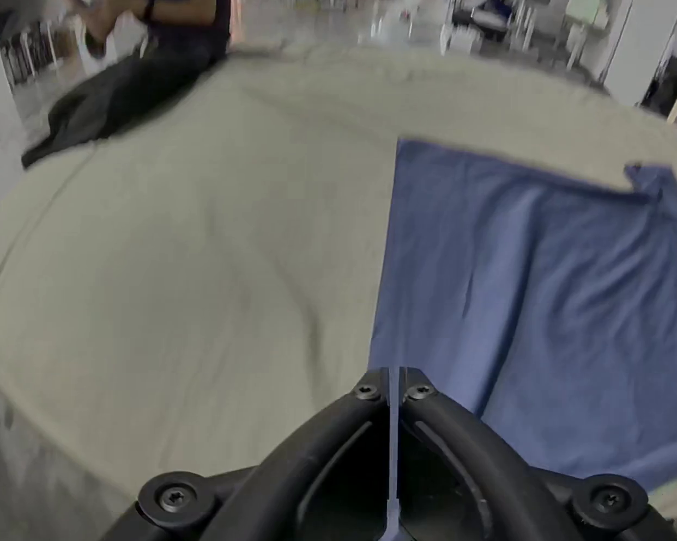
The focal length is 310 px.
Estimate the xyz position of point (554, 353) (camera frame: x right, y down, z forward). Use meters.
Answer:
(0.189, 0.081, 0.228)

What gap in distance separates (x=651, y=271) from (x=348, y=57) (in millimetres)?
810

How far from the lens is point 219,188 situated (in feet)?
1.20

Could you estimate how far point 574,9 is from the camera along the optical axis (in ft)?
6.90

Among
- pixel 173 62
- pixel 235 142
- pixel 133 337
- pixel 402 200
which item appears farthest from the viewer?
pixel 173 62

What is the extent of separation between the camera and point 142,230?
328 millimetres

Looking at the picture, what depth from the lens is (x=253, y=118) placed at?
1.555 ft

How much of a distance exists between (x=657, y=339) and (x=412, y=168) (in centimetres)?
38.0

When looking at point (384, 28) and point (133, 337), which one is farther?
point (384, 28)

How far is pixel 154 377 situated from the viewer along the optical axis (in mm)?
230

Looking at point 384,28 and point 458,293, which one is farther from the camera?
point 384,28

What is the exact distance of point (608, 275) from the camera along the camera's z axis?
0.27 meters

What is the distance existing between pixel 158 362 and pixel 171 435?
64 mm

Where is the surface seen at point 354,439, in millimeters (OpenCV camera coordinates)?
(3, 46, 77)

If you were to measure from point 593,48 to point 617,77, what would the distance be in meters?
0.87

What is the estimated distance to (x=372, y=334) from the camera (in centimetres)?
25.2

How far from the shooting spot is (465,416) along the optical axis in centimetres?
7.4

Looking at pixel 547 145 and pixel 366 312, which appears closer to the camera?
pixel 366 312

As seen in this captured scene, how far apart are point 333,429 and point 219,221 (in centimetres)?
30.1

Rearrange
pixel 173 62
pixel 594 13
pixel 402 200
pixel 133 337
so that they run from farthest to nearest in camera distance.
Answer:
pixel 594 13 > pixel 173 62 > pixel 402 200 > pixel 133 337

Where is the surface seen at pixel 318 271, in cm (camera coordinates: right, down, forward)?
(-1.9, 0.1, 29.0)

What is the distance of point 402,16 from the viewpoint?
11.088ft

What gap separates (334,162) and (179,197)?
0.680ft
